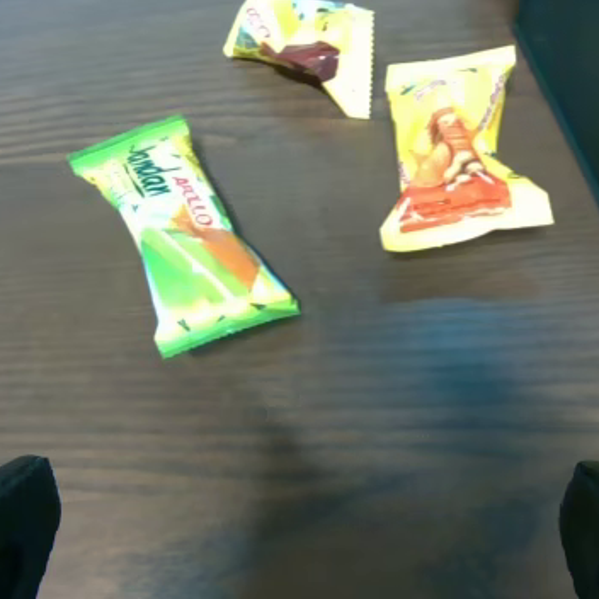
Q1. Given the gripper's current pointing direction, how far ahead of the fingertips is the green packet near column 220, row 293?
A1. 0.120 m

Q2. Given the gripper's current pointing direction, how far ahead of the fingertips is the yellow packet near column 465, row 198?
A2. 0.140 m

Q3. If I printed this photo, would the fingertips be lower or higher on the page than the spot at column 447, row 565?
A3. higher

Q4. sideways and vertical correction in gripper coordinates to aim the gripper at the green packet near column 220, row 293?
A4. 0.032 m to the left; 0.021 m down

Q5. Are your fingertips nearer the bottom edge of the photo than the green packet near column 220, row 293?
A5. yes

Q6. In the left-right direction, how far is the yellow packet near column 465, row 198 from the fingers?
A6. 0.063 m to the right

